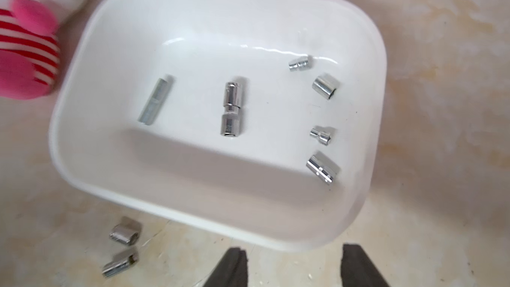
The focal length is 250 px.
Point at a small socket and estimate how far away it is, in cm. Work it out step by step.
Position in the image: (127, 258)
Endpoints: (102, 271), (137, 254)
Apparent size = √((137 − 102)² + (271 − 254)²) = 39 px
Real size ≈ 3.4 cm
Depth = focal length × real size ÷ apparent size = 250 × 3.4 ÷ 39 = 21.8 cm
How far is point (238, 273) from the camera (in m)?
0.09
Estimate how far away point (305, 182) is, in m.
0.22
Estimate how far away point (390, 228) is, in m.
0.21
